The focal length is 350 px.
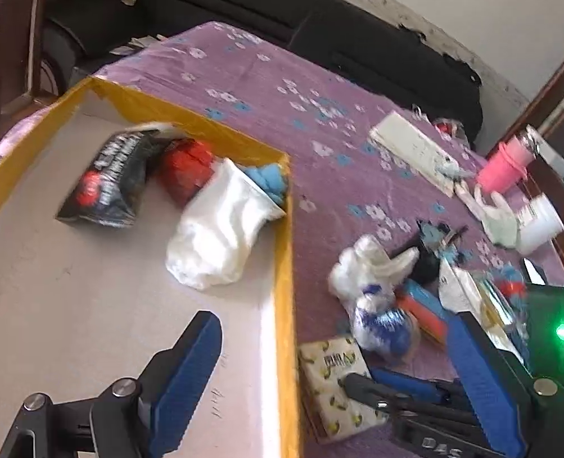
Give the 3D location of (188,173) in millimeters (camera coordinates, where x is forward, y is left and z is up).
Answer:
(280, 79, 46)

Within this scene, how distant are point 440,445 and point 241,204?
21.4 centimetres

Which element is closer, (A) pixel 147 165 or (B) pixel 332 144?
(A) pixel 147 165

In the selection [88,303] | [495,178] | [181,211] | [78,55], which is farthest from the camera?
[78,55]

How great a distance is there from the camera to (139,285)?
229 mm

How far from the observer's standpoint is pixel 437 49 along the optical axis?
5.022ft

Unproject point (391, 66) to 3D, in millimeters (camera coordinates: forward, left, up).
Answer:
(1439, -495, 769)

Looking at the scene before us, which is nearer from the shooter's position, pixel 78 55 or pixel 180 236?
pixel 180 236

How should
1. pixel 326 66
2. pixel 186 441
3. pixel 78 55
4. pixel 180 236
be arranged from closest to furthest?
pixel 186 441, pixel 180 236, pixel 78 55, pixel 326 66

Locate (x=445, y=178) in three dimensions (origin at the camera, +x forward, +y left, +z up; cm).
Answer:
(61.1, -31.4, 9.9)

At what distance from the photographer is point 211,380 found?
0.21 meters

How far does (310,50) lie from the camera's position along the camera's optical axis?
1382 mm

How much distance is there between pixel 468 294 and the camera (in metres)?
0.30

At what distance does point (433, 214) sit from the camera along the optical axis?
49.7cm

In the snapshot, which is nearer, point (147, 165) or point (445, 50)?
point (147, 165)

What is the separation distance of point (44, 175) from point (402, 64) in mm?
1599

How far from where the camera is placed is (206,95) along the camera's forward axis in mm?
450

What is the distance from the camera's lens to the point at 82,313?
0.20 m

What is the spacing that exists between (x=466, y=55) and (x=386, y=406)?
193.9 centimetres

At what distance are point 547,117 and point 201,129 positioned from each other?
184.3cm

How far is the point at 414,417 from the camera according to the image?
0.14 meters

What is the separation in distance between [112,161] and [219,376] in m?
0.17

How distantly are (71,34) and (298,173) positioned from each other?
112.3 centimetres
